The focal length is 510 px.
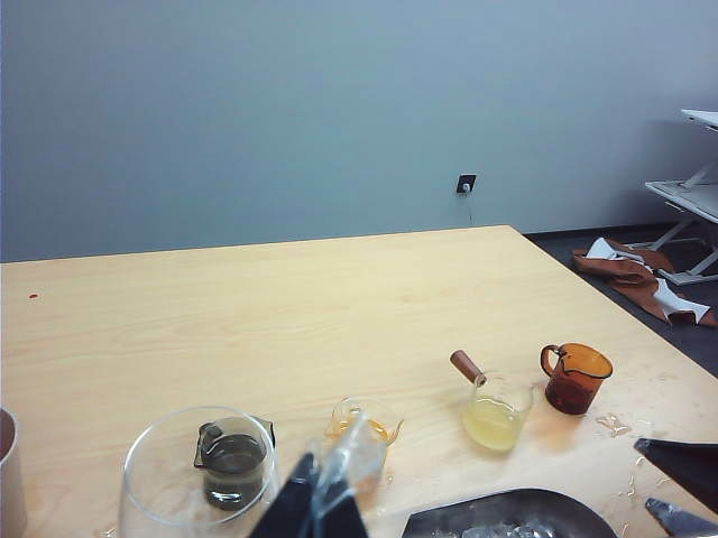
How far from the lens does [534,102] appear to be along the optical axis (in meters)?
2.352

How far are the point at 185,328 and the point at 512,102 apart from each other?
2.073 metres

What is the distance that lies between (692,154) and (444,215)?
63.53 inches

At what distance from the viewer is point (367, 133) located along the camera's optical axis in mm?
2062

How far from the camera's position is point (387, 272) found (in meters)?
0.797

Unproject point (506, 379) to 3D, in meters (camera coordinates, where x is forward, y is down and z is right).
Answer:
(0.619, 0.133, 0.167)

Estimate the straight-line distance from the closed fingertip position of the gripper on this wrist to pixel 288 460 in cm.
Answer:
41.0

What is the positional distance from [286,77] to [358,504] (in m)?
1.626

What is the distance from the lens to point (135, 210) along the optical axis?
1790 mm

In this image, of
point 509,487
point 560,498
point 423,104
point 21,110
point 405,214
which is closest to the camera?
point 560,498

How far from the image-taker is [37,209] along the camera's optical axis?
165.0 cm

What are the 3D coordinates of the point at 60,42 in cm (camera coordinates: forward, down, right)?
(143.1, -64.2, -86.6)

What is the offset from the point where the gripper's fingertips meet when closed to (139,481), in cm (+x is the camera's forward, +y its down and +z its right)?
(33.9, 14.1, -18.5)

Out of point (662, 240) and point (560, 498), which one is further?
point (662, 240)

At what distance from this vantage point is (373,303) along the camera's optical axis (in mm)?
716

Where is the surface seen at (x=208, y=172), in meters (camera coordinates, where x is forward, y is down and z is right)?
(1.836, -0.354, -0.577)

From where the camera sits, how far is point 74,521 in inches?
15.57

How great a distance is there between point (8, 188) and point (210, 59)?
2.435ft

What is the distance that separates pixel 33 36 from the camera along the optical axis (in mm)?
1395

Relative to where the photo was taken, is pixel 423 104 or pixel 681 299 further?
pixel 681 299

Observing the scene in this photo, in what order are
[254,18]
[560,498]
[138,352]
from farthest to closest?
[254,18] → [138,352] → [560,498]

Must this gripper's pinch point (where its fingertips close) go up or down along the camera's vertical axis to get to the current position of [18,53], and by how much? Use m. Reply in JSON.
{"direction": "up", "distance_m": 0.638}

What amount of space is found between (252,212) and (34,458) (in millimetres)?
1624

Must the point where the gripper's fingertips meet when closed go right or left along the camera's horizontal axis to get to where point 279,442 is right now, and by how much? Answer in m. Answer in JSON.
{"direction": "left", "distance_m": 0.076}

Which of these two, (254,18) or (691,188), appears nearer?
(254,18)

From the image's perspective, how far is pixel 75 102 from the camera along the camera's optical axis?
1.534 metres

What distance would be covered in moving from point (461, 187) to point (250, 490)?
219.1 centimetres
